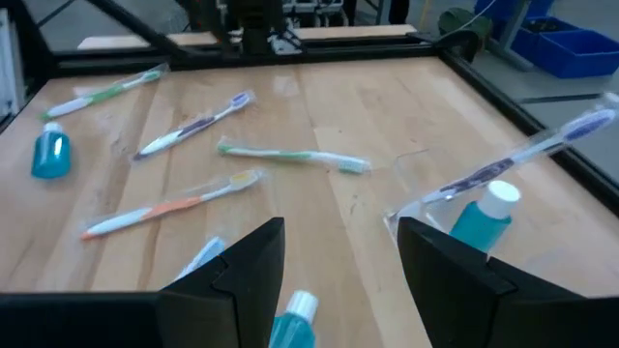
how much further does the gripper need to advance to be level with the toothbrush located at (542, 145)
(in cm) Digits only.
12.7
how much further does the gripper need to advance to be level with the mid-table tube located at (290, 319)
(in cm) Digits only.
8.4
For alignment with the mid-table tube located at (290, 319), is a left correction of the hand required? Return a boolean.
True
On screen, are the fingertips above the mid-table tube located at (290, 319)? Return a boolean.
True
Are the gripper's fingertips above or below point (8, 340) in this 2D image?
Above
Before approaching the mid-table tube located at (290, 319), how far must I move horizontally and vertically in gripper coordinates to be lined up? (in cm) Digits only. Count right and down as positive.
-2.6, 12.7
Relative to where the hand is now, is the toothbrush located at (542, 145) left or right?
right
